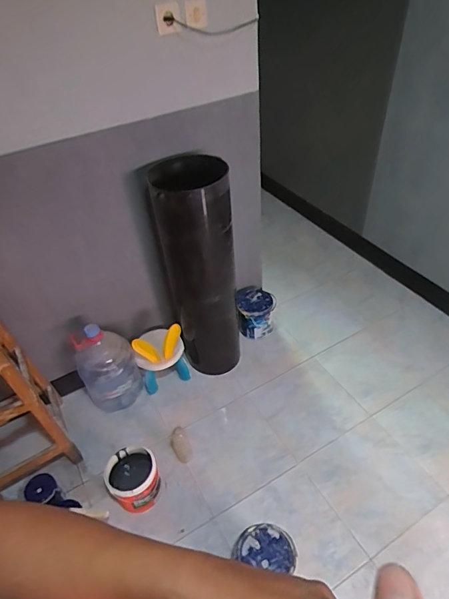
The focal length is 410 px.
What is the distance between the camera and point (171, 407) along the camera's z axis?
189.5 centimetres

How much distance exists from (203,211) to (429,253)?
1.269 meters

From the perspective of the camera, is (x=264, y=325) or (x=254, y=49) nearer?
(x=254, y=49)

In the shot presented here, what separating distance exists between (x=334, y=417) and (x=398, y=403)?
0.301m

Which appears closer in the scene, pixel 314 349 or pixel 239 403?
pixel 239 403

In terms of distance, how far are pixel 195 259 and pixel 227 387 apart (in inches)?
26.22

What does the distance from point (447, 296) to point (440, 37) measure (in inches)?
45.62

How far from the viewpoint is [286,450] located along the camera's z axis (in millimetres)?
1671

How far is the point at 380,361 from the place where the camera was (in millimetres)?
1934

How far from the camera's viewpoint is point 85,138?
51.37 inches

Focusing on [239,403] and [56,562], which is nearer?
[56,562]

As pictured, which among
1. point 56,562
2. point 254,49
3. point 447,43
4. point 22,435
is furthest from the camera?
point 22,435

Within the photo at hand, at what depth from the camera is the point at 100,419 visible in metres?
1.915

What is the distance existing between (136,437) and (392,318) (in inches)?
54.66

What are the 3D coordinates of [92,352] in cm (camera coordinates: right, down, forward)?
(-55.0, 22.0, 169.2)

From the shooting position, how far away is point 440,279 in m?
2.038

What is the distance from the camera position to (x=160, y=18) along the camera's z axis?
1.108m

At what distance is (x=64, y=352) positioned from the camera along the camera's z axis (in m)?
1.807

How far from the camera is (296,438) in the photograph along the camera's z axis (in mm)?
1753

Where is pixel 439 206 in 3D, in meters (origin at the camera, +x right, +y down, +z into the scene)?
(1.014, -0.439, 1.920)

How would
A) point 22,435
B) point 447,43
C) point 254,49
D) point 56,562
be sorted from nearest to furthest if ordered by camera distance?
point 56,562 < point 254,49 < point 447,43 < point 22,435

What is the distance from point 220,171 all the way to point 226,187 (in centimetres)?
13.1

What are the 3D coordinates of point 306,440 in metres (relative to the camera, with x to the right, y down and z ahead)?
(0.353, 0.605, 1.745)
